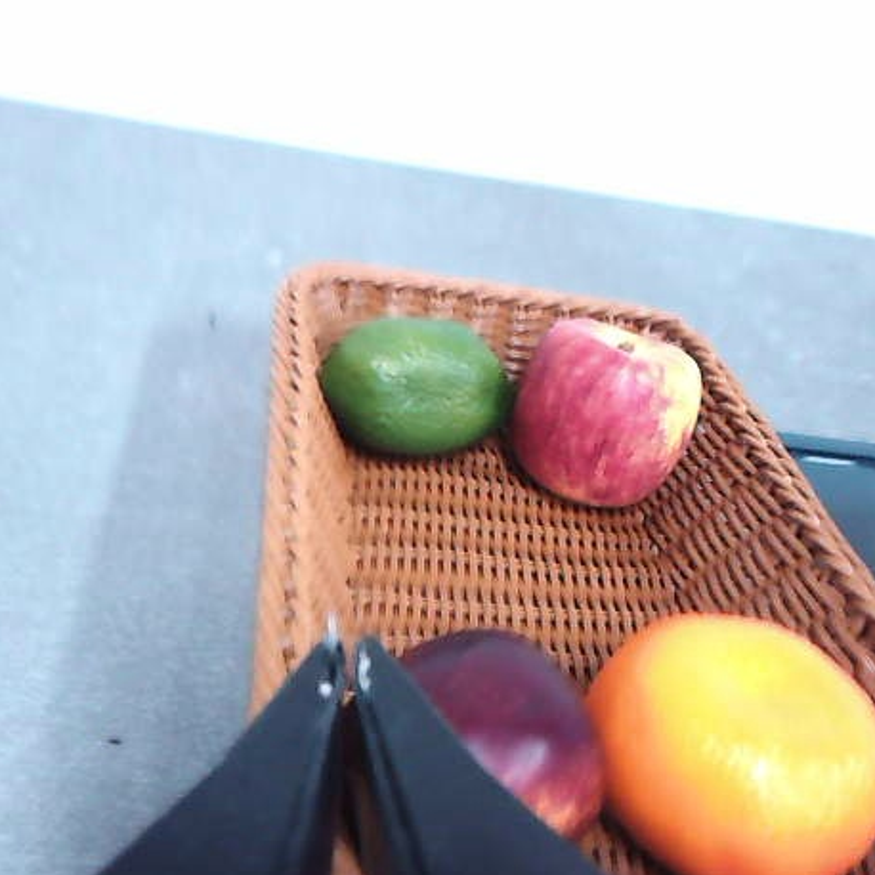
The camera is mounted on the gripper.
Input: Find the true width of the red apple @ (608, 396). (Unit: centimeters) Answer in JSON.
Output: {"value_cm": 6.7}
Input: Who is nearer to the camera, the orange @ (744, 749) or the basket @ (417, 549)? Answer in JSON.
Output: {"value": "orange"}
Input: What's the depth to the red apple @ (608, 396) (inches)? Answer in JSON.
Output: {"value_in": 12.9}
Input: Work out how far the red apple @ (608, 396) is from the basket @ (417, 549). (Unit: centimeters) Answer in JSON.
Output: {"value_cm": 9.2}
